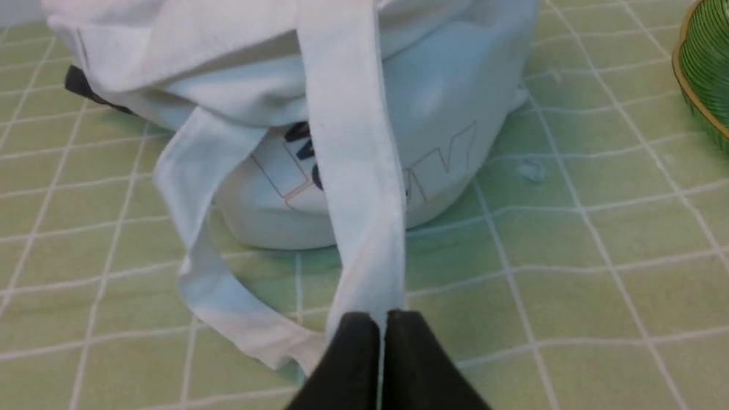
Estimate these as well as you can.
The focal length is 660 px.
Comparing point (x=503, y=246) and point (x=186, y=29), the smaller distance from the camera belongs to point (x=186, y=29).
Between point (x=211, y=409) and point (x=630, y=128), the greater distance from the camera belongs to point (x=630, y=128).
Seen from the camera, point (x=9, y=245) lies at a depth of 37.8 centimetres.
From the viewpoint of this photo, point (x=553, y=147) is 37.9 centimetres away.
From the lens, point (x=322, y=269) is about 33.4 centimetres away.
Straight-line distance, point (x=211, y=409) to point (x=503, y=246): 15.4 centimetres.
